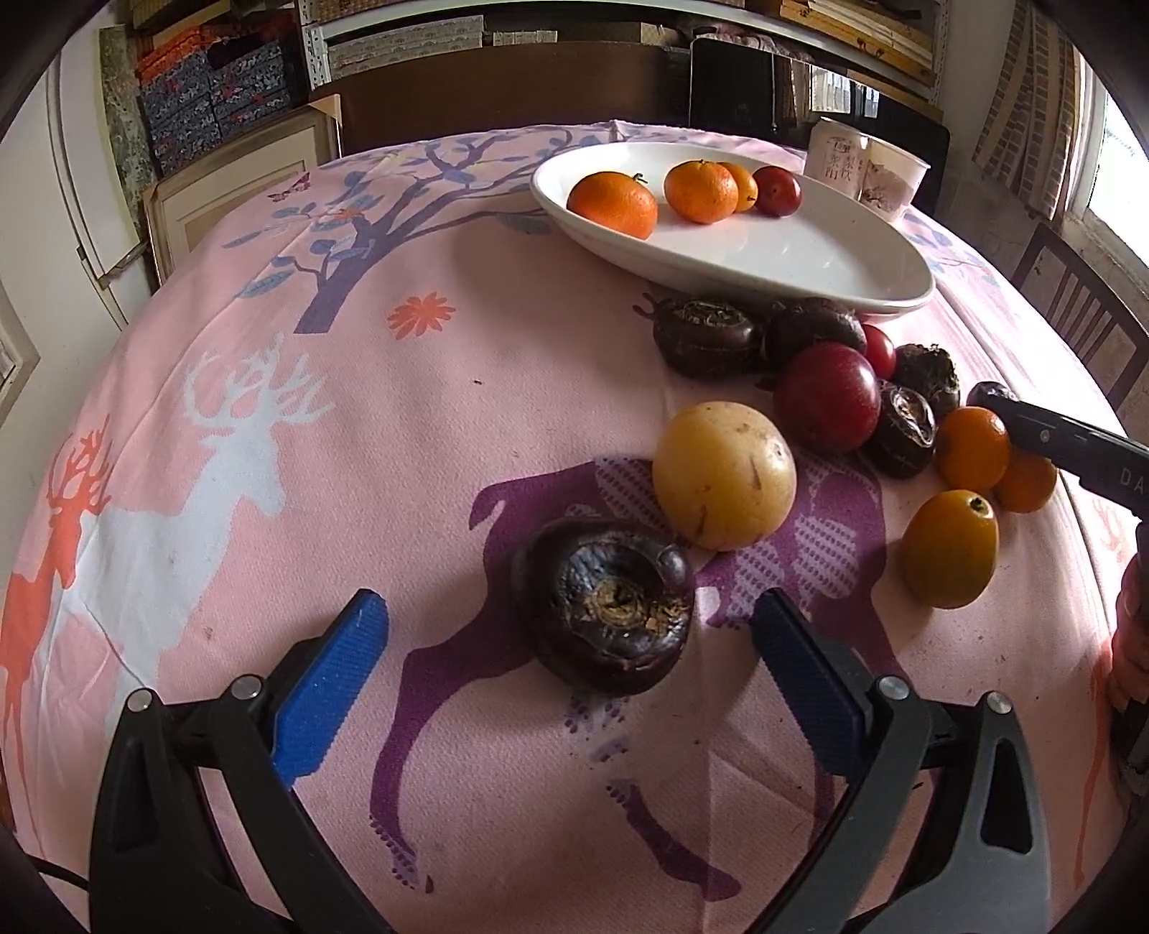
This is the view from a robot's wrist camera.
Question: Which is at less depth: the paper cup at [887, 179] or the wrinkled dark purple fruit at [604, 595]?
Answer: the wrinkled dark purple fruit

Question: will need to grip the wrinkled dark purple fruit at [604, 595], how wide is it
Give it in centimeters.
Answer: 4.2 centimetres

Question: Compute the norm of the vector from the yellow round fruit at [724, 465] to the white plate at [839, 251]. Give it in centimeters.
Answer: 25.1 centimetres

Question: What is the Euclidean distance between the paper cup at [887, 179] and the wrinkled dark purple fruit at [604, 595]? Give it in centimeters.
Answer: 48.5 centimetres

